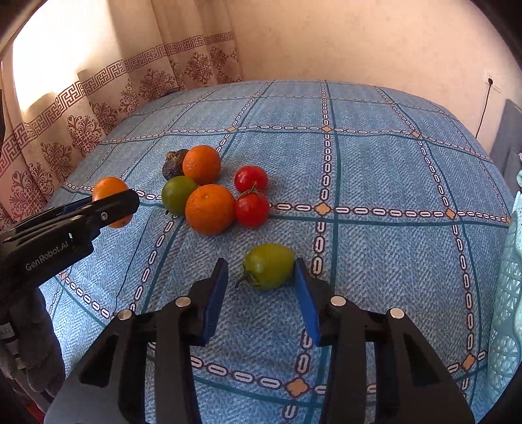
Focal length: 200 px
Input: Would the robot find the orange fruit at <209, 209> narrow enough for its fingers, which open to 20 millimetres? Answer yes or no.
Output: no
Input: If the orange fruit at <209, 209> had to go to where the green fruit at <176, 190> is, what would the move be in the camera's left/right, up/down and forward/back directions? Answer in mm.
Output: 33 millimetres to the left, 16 millimetres up and 18 millimetres forward
